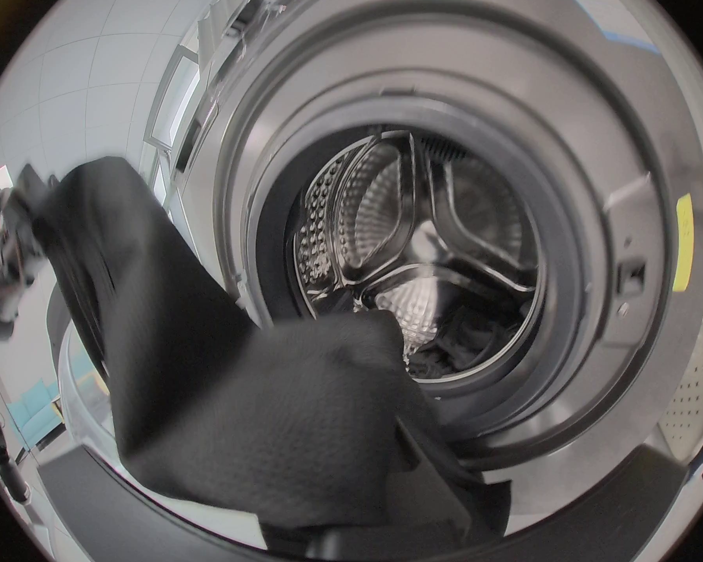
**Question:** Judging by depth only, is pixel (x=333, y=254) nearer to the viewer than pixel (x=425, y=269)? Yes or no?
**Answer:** No.

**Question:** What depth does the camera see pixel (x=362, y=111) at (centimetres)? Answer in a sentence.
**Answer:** I'd estimate 10.4 cm.

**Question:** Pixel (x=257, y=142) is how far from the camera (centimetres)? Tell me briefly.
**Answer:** Roughly 16.4 cm.

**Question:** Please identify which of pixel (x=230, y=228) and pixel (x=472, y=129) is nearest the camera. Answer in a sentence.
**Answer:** Pixel (x=472, y=129) is closer.

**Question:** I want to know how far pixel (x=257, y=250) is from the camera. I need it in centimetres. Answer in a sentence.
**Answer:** I'd say 21.8 cm.

